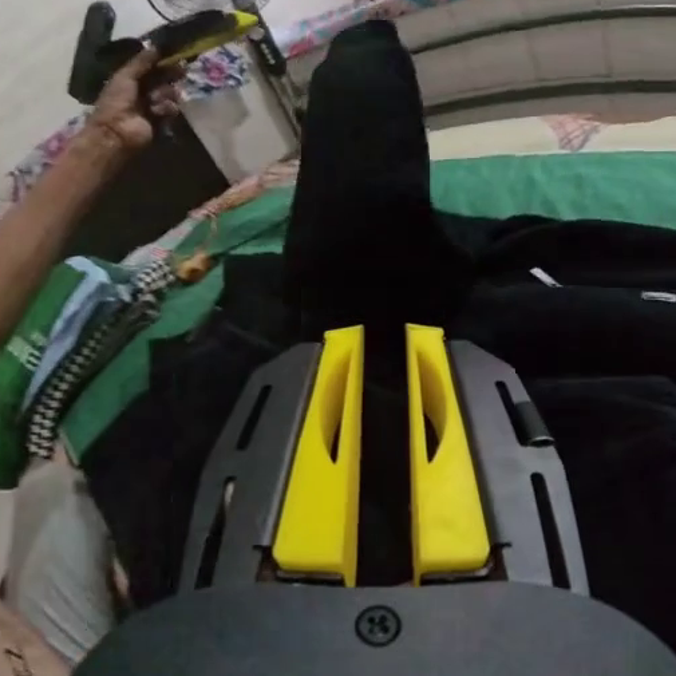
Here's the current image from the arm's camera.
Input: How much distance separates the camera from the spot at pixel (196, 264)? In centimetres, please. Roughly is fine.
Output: 83
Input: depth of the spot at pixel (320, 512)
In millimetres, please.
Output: 68
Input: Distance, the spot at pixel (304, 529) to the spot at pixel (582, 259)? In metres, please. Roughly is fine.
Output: 0.36
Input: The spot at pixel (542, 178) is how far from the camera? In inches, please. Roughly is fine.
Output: 18
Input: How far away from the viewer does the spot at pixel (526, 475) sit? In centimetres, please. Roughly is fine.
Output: 7
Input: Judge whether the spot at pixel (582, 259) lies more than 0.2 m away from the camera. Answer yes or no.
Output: Yes.
